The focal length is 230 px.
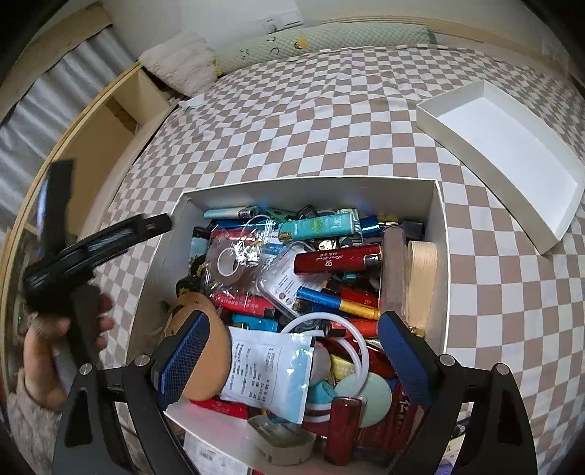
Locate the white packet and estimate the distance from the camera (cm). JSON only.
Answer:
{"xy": [267, 372], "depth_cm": 15.3}

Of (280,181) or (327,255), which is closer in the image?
(327,255)

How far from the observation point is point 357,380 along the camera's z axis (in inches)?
5.82

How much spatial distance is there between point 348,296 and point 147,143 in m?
0.878

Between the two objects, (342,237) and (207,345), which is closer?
(207,345)

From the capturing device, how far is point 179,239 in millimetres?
283

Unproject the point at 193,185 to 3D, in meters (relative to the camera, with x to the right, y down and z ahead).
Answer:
(-0.229, -0.150, 0.459)

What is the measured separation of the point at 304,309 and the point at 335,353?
1.91 inches

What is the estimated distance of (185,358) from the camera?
8.0cm

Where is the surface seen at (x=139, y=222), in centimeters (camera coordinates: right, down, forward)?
(-12.3, -2.3, 14.7)

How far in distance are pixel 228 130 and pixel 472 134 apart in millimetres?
550

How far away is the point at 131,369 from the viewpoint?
60mm

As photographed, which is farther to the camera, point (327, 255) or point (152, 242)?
point (152, 242)

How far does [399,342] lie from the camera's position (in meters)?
0.084

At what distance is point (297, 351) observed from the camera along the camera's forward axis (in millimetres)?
154

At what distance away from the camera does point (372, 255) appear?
0.181m

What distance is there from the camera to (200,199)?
28.7 centimetres

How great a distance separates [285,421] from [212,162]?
0.509 m
